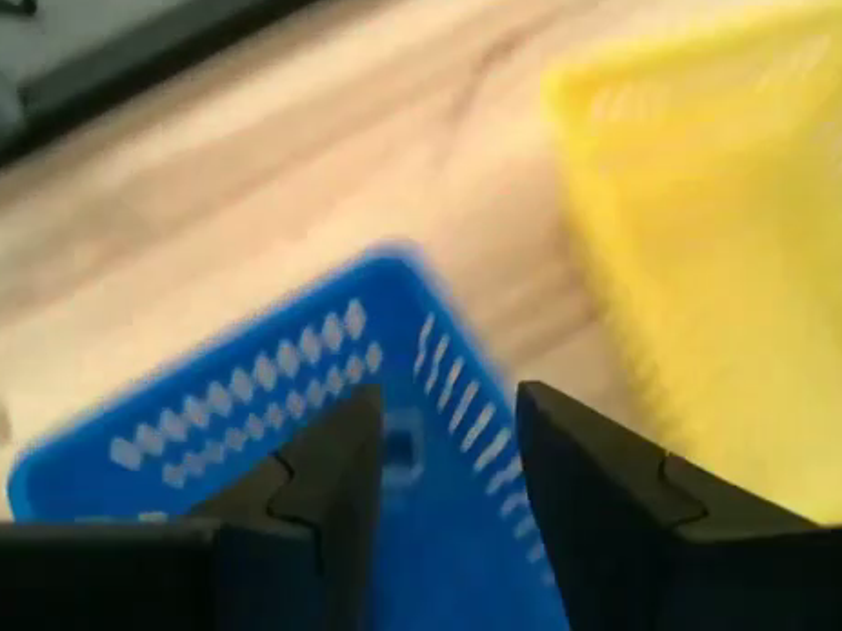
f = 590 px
Lateral shift needed to align the end effector with the yellow bin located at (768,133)? (Unit: centimeters)
Answer:
right 11.6 centimetres
How far must the jaws travel forward to reach the level of the yellow bin? (Unit: centimeters)
Answer:
11.2 centimetres
In this camera frame, is the yellow bin above or below where the gripper is pointing, i.e. should it move up or down?
Answer:
up
